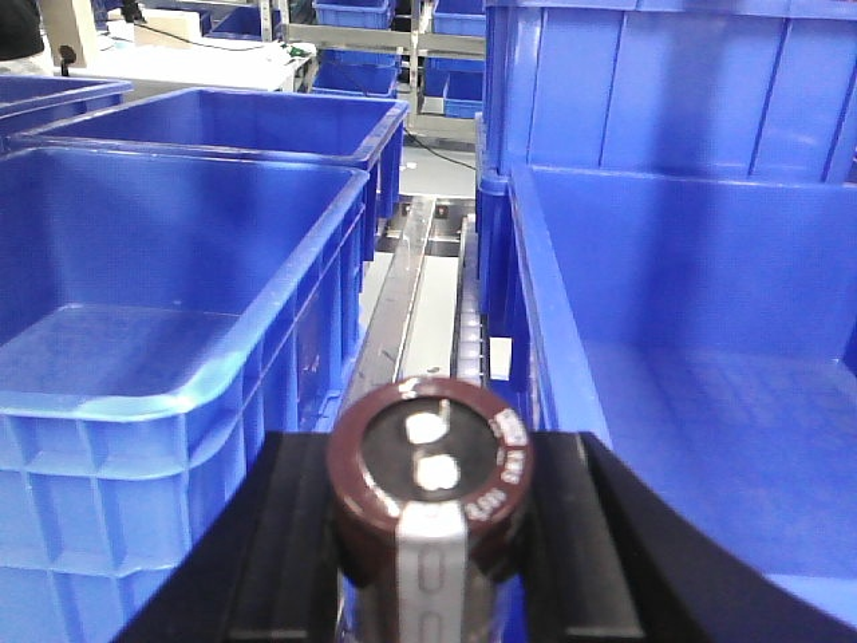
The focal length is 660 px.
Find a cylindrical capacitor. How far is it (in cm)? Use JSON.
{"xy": [430, 456], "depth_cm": 9.3}
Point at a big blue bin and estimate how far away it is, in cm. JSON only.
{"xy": [180, 291], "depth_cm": 63.9}
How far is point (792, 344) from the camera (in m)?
0.600
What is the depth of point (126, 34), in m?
1.739
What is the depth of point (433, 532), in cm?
8.3
